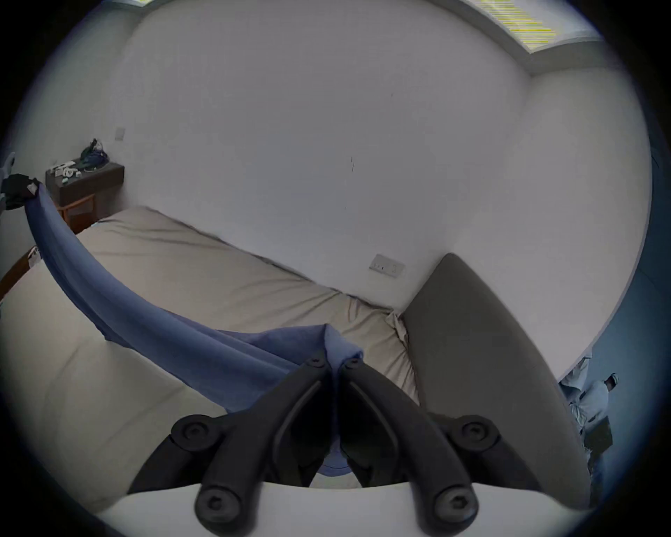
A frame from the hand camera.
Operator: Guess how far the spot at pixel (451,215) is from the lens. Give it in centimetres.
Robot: 87.8 cm.
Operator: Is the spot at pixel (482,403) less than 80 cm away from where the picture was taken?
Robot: Yes.
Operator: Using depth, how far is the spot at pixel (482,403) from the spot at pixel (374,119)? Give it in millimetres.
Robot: 1140 mm.
